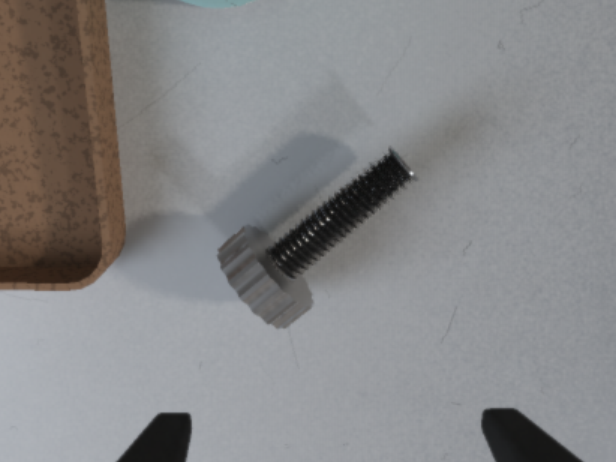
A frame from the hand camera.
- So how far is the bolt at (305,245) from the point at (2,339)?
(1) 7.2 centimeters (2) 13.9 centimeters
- 2
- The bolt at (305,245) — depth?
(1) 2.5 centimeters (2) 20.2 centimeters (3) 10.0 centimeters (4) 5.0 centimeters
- 2
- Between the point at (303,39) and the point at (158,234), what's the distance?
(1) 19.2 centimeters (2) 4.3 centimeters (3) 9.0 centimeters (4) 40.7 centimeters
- 3
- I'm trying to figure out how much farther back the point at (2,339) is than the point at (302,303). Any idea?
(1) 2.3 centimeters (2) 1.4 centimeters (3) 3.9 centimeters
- 3
